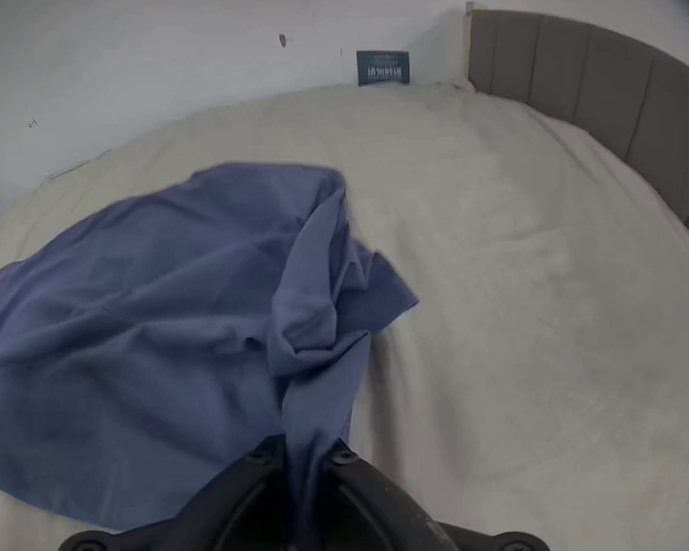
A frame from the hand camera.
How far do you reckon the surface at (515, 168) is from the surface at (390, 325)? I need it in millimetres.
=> A straight line from the surface at (515, 168) to the surface at (390, 325) would be 282mm long.
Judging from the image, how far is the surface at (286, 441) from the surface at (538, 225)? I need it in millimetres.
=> The 3D distance between the surface at (286, 441) and the surface at (538, 225) comes to 273mm.
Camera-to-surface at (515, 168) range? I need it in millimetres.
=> Looking through the camera, the surface at (515, 168) is about 299mm away.
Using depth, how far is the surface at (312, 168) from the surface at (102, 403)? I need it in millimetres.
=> The actual distance between the surface at (312, 168) and the surface at (102, 403) is close to 262mm.
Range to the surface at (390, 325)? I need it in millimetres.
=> The z-distance from the camera to the surface at (390, 325) is 164mm.
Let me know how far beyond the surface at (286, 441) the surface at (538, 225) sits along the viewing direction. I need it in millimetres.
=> Along the optical axis, the surface at (538, 225) is offset behind the surface at (286, 441) by 138mm.
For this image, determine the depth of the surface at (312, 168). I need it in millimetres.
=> The camera is separated from the surface at (312, 168) by 268mm.
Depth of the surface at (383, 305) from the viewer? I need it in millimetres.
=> The surface at (383, 305) has a depth from the camera of 161mm.
